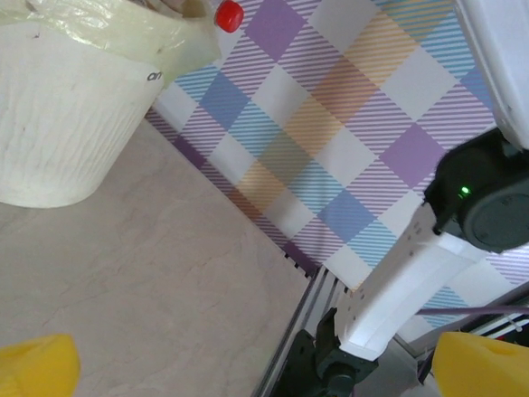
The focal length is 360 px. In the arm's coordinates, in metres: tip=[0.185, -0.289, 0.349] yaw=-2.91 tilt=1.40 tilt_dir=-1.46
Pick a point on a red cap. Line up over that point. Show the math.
Red cap: at (231, 13)
Going straight down, the gripper lands: below the image
Offset right in the image ~ -0.033 m
Offset up in the image ~ 0.382 m
Image right, in the arm's axes = (cos(yaw), sin(yaw)) = (cos(-2.91), sin(-2.91)) = (-0.973, -0.230)
Image up, in the arm's axes = (-sin(yaw), cos(yaw)) = (0.230, -0.973)
Move = offset right * image right + offset up * image up = -0.033 * (-0.973, -0.230) + 0.382 * (0.230, -0.973) = (0.120, -0.364) m
Target = tip + move = (0.185, -0.289) + (0.120, -0.364) = (0.305, -0.653) m
Length of the move = sqrt(0.120**2 + (-0.364)**2) = 0.383 m
Already lined up (within 0.02 m)? 0.383 >= 0.02, so no
